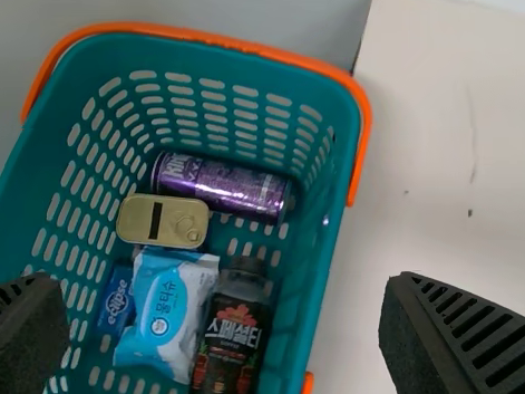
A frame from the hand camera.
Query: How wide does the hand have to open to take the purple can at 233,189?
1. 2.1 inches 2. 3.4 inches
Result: 1.
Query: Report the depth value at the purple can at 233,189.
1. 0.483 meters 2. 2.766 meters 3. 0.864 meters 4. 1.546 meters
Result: 1.
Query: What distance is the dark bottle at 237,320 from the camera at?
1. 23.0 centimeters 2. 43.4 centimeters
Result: 2.
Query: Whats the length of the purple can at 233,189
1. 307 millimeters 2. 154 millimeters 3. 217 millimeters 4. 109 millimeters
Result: 2.
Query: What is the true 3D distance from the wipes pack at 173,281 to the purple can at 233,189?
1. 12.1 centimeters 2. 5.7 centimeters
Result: 1.
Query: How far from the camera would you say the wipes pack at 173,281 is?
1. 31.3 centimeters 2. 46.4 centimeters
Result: 2.
